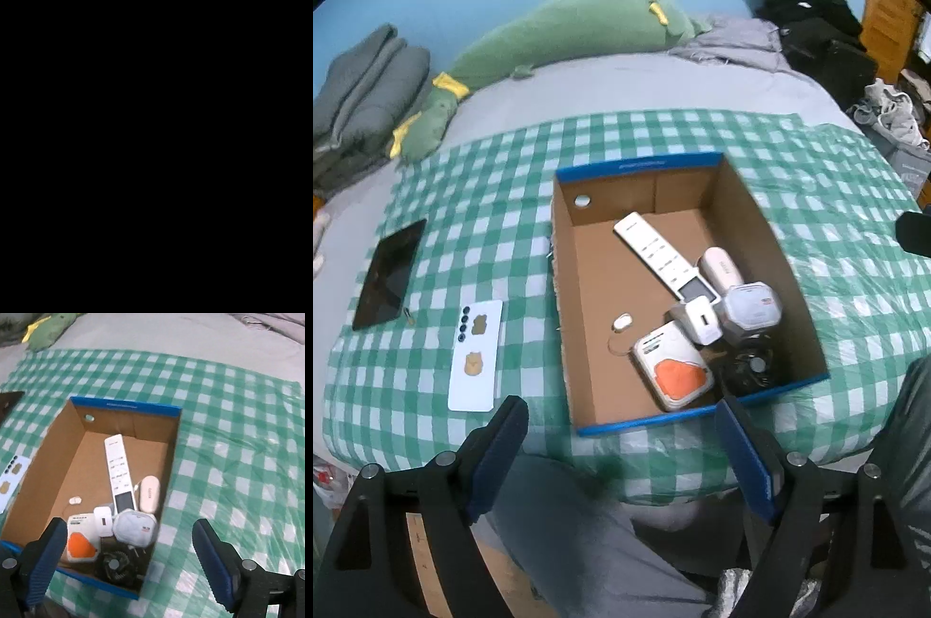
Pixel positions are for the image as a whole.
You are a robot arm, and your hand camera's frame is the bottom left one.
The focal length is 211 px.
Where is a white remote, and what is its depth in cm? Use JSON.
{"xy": [119, 469], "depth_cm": 41.5}
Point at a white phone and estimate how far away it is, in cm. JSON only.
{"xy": [8, 484], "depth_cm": 45.5}
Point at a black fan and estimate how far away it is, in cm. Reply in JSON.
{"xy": [114, 565], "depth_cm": 28.1}
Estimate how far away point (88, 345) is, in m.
0.699
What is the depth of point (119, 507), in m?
0.382
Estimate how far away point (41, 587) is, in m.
0.079
